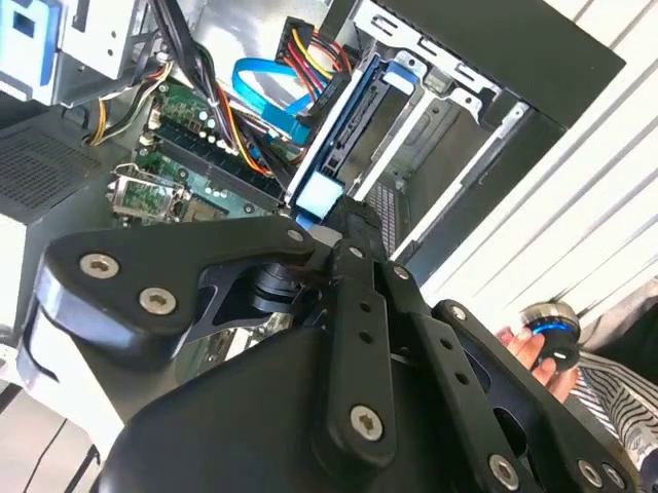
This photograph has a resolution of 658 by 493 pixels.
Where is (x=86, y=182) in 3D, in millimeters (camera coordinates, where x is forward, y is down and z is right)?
(361, -55, -215)

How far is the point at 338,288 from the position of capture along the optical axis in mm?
98

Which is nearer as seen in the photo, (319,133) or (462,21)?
(462,21)

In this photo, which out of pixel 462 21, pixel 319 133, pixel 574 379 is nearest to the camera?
pixel 462 21

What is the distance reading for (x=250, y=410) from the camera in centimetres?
6.6

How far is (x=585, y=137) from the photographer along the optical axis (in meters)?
0.366

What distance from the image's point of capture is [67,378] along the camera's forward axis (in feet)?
0.232

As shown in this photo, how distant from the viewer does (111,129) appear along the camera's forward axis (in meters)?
0.390

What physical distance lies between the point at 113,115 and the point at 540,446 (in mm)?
435

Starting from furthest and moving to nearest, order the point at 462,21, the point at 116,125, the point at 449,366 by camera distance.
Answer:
the point at 116,125
the point at 462,21
the point at 449,366

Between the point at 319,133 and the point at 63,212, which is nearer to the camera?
the point at 319,133

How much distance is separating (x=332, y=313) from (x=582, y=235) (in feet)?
1.383

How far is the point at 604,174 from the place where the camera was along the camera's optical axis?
0.382 metres

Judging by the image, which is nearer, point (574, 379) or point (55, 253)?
point (55, 253)

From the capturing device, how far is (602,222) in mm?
408

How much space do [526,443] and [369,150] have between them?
178mm

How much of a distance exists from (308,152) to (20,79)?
0.168 m

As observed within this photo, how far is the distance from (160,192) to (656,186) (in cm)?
49.1

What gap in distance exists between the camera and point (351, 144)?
9.42 inches

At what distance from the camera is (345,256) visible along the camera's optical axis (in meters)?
0.121

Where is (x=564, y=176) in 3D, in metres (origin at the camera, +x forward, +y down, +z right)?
(0.387, -0.065, 0.228)

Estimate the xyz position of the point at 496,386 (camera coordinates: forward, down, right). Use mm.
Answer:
(107, 38, 45)

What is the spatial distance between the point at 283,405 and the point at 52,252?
48mm
